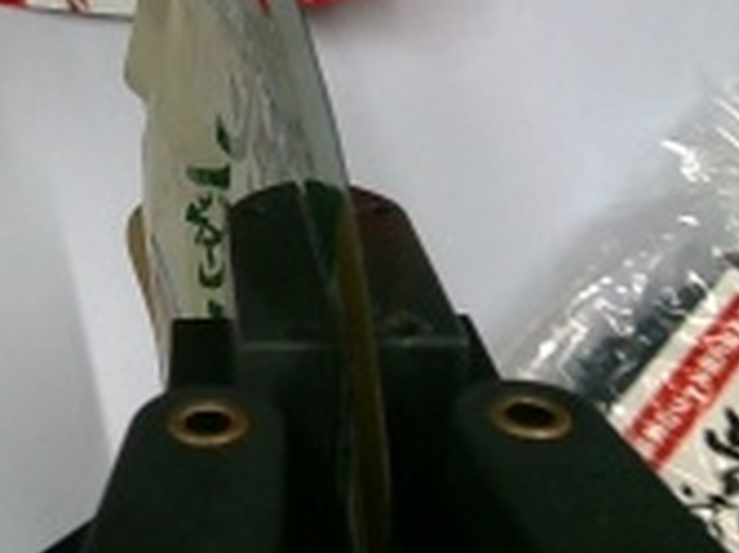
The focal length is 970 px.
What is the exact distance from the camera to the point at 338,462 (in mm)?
80

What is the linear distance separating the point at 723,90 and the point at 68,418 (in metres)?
0.26

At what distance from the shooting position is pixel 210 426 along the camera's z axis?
0.07 meters

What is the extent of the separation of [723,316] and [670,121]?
0.271 feet

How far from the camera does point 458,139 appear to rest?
1.116 ft

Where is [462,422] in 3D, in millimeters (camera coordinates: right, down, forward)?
(6, 10, 73)

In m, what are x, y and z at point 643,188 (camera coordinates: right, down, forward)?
(0.092, -0.031, 0.344)

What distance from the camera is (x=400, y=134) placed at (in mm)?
336

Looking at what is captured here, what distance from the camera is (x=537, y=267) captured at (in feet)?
1.08

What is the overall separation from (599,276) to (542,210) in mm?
31

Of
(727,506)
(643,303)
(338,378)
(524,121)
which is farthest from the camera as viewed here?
(524,121)

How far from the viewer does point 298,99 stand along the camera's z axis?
3.61 inches

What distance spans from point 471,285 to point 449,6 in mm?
111

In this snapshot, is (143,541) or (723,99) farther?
(723,99)

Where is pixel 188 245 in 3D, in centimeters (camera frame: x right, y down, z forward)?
(-2.7, -0.5, 14.2)

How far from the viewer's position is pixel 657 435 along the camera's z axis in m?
0.29

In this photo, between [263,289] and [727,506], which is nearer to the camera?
[263,289]

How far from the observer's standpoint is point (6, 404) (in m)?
0.28

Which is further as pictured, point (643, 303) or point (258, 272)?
point (643, 303)

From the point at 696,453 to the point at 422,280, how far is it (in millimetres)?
222

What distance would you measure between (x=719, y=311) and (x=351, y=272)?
0.25 m

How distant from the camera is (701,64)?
371mm

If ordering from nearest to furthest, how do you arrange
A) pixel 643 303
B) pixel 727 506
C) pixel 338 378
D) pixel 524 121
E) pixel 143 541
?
pixel 143 541, pixel 338 378, pixel 727 506, pixel 643 303, pixel 524 121
